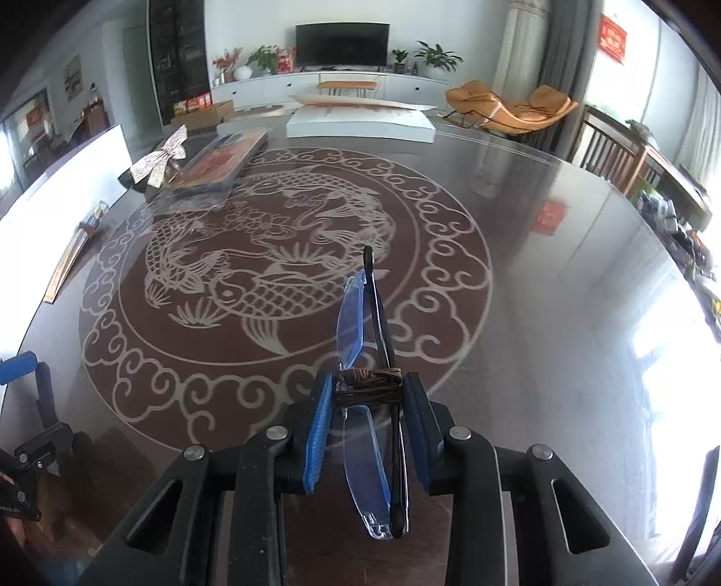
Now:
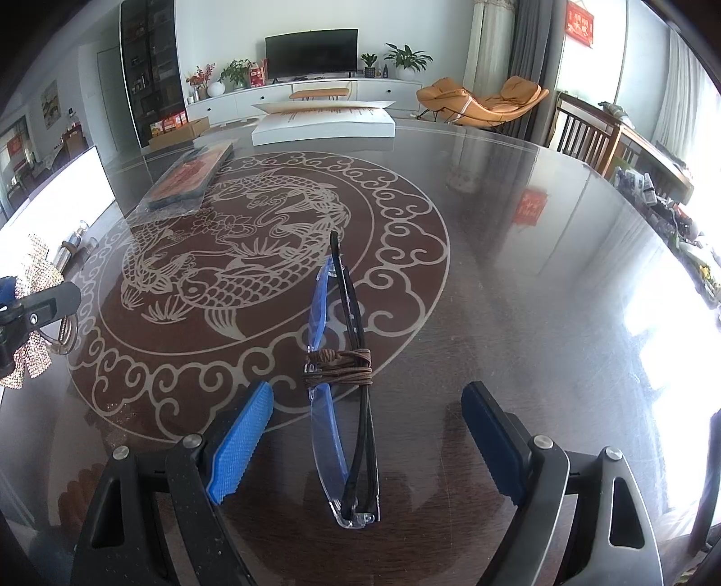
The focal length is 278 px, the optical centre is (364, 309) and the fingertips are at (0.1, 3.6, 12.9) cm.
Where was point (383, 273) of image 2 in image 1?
[429, 295]
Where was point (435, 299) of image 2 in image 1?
[478, 327]
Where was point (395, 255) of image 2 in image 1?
[441, 276]
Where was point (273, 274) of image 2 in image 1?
[316, 285]
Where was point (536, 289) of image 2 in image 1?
[556, 313]
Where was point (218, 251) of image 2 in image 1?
[254, 253]
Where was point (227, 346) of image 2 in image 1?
[268, 360]
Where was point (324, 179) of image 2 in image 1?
[365, 183]
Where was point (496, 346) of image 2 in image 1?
[529, 375]
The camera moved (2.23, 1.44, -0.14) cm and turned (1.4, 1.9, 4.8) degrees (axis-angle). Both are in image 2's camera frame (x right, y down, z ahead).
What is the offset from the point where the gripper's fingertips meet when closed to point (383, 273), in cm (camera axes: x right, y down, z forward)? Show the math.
Same point in image 1: (429, 295)
Lens distortion: small
Corrected for the turn = (429, 295) rotated by (-1.4, -1.9, -4.8) degrees = (418, 297)
Shift in x = 418 - 383 = 35 px
Pixels from centre = 418 - 364 = 54 px
Depth = (focal length * move right - pixels from centre * move ahead) / shift = (278 * 2.23 - 54 * (-0.14)) / 35 = (619.94 - (-7.56)) / 35 = 627.5 / 35 = 17.9 cm
Right of the camera = (x - centre x) * depth / focal length = (383 - 364) * 17.9 / 278 = 1.2 cm
Down from the camera = (y - centre y) * depth / focal length = (273 - 309) * 17.9 / 278 = -2.3 cm
Offset = (right, down, depth) - fingertips = (1.2, -2.3, 17.9) - (0.1, 3.6, 12.9) = (1.1, -5.9, 5.0) cm
If I closed now, would that point be between the fingertips? no
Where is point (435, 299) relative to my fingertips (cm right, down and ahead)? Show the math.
Same point in image 1: (478, 327)
Lens distortion: too large to triangulate
Depth: about 16.0 cm
Right of the camera = (x - centre x) * depth / focal length = (435 - 364) * 16.0 / 278 = 4.1 cm
Down from the camera = (y - centre y) * depth / focal length = (299 - 309) * 16.0 / 278 = -0.6 cm
Offset = (right, down, depth) - fingertips = (4.1, -0.6, 16.0) - (0.1, 3.6, 12.9) = (4.0, -4.2, 3.1) cm
If I closed now, would that point be between the fingertips? no
